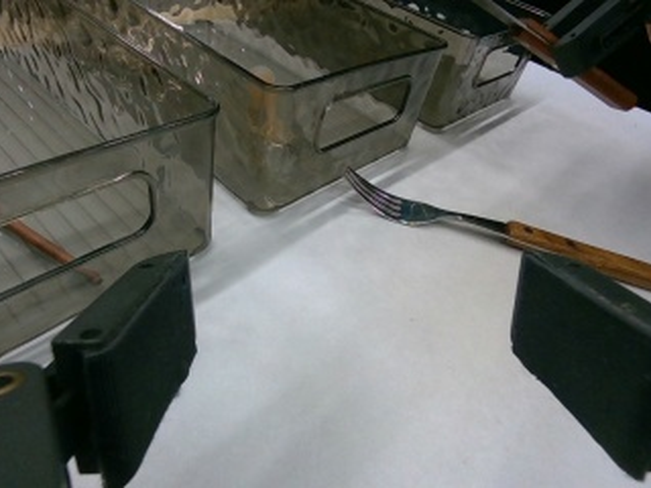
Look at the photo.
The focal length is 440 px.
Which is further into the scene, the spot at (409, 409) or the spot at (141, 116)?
spot at (141, 116)
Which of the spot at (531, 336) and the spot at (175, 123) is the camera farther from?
spot at (175, 123)
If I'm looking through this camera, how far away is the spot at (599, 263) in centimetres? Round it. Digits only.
26
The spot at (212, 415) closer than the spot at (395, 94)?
Yep.
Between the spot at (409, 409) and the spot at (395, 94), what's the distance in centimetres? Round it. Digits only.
21
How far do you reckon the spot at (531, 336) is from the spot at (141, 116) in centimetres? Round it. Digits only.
20
